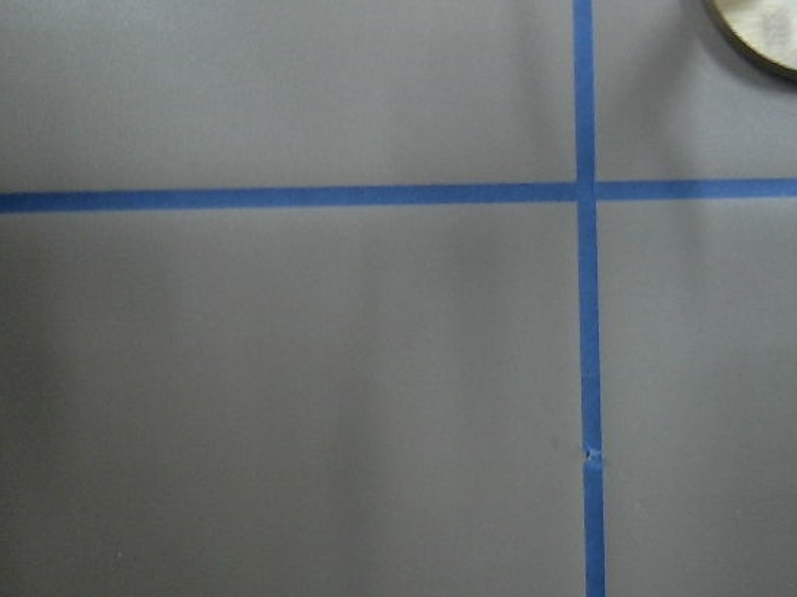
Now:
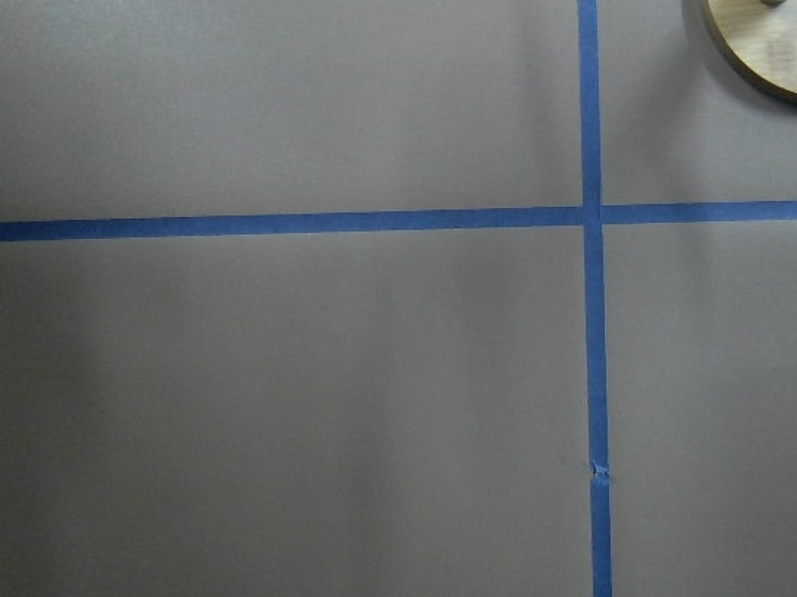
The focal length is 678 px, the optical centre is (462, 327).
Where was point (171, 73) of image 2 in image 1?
[147, 39]
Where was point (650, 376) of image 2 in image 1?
[644, 356]
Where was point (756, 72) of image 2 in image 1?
[751, 46]
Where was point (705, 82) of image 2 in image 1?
[701, 56]
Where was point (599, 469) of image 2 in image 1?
[592, 452]
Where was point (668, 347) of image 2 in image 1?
[662, 327]
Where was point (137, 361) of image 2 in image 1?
[110, 341]
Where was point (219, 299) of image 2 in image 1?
[197, 276]
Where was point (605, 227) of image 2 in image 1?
[599, 204]
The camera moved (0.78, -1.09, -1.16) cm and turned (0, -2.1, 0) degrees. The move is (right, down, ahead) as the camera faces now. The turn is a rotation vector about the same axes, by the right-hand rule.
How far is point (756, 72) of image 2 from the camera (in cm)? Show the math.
Match in image 1: (751, 46)
Lens distortion: small
Corrected for the turn = (751, 46) rotated by (0, 2.1, 0) degrees = (781, 41)
Shift in y = 41 - 72 = -31 px
Pixels from centre = 41 - 327 = -286 px
Depth = (focal length · move down - pixels from centre · move ahead) / shift = (678 · (-1.09) - (-286) · (-1.16)) / (-31) = (-739.02 - 331.76) / (-31) = -1070.78 / (-31) = 34.5 cm
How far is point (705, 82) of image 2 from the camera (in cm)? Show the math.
Match in image 1: (701, 56)
Lens distortion: small
Corrected for the turn = (701, 56) rotated by (0, 2.1, 0) degrees = (729, 52)
Shift in y = 52 - 82 = -30 px
Pixels from centre = 52 - 327 = -275 px
Depth = (focal length · move down - pixels from centre · move ahead) / shift = (678 · (-1.09) - (-275) · (-1.16)) / (-30) = (-739.02 - 319) / (-30) = -1058.02 / (-30) = 35.3 cm
